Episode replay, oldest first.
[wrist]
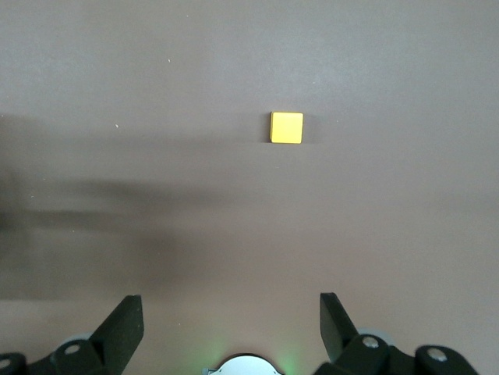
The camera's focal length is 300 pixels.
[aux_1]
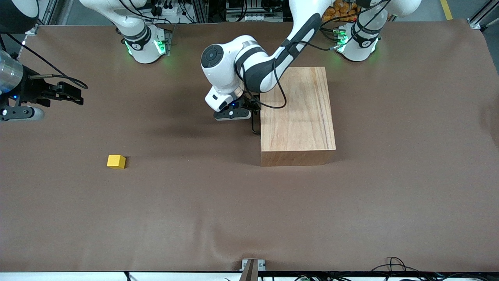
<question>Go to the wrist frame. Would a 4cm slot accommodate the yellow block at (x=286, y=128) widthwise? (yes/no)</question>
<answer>no</answer>
